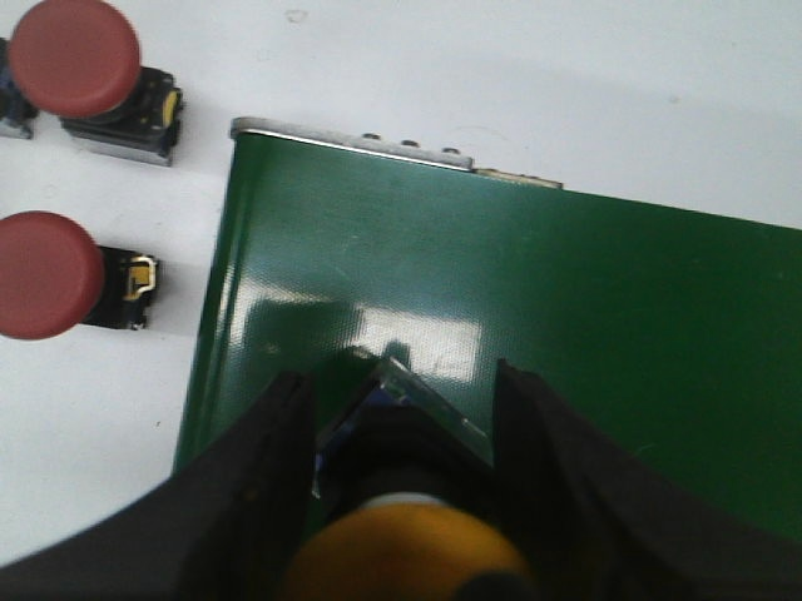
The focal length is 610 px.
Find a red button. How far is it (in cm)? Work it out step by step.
Position in the image: (52, 262)
Endpoints: (52, 213), (52, 336)
Size in the image = 336 - 213 = 123 px
Actual size ≈ 3.6 cm
Depth = focal length * actual size / size in the image = 610 * 3.6 / 123 = 17.9 cm
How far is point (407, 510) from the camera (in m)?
0.098
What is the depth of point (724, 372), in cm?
21.2
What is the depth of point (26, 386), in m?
0.247
